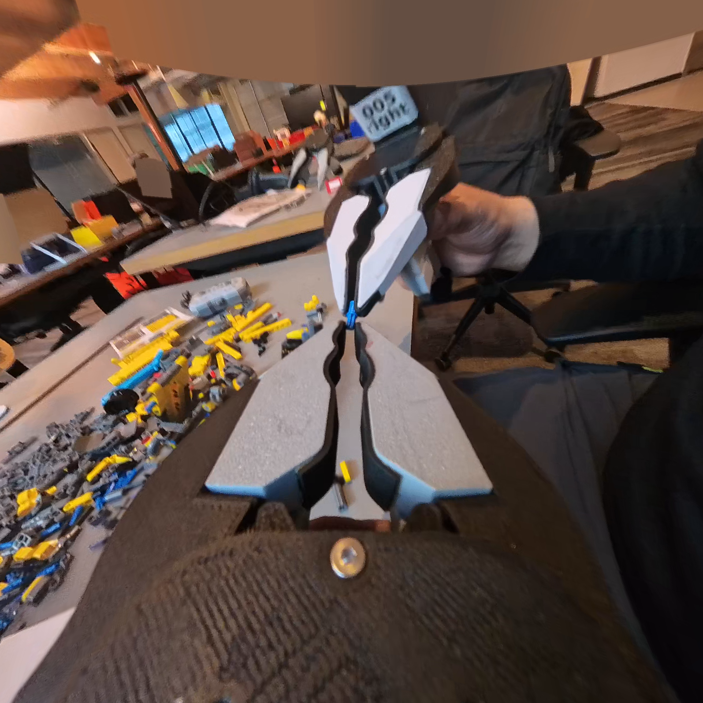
- How far is the yellow peg at [345, 469] from me, looking through this camera?
- 215mm
- Tell me if pixel [346, 179] is farther away than the grey table at [296, 281]. (Y/N)
- N
- Does pixel [23, 564] fall at a range of less than 100mm from the camera? (Y/N)
- N
